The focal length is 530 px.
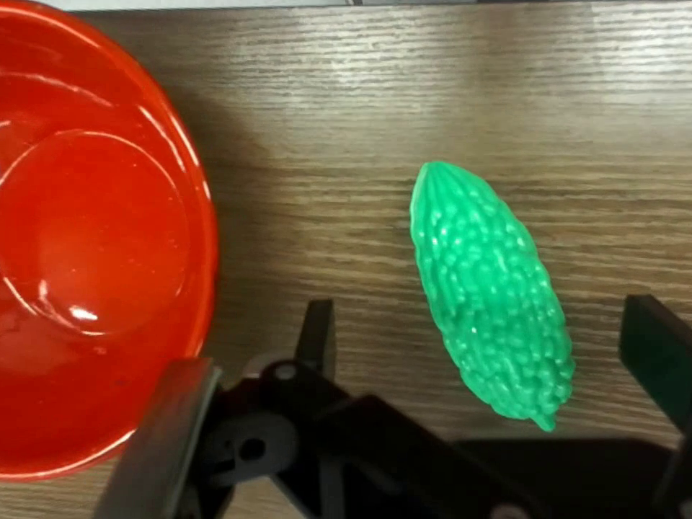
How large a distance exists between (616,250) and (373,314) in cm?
10.2

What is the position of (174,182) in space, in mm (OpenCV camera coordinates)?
(-72, -33, 231)

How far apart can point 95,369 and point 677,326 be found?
0.220 meters

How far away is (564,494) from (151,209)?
0.203 meters

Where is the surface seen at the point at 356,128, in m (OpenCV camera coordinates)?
(0.005, -0.054, 0.220)

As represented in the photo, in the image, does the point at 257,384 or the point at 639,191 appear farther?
the point at 639,191

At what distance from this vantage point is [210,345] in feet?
0.807

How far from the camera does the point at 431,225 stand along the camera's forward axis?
186 millimetres

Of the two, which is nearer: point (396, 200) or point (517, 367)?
point (517, 367)

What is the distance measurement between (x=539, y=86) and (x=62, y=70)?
183mm

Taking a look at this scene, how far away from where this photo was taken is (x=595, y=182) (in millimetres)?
200

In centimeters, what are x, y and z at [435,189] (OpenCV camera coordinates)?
(3.2, -2.5, 18.7)

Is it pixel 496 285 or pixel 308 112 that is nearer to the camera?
pixel 496 285

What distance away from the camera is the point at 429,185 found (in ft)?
0.620

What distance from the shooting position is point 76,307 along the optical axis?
0.246m

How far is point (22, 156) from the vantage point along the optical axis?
0.794ft

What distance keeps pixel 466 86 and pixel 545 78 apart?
0.031m

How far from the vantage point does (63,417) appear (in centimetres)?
21.4

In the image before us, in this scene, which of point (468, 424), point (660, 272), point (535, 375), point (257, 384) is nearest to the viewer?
point (257, 384)

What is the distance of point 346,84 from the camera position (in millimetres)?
219

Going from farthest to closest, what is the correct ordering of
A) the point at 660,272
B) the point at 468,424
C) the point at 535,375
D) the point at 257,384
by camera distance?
1. the point at 468,424
2. the point at 660,272
3. the point at 535,375
4. the point at 257,384

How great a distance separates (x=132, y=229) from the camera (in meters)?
0.238

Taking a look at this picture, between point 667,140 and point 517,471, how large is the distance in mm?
164
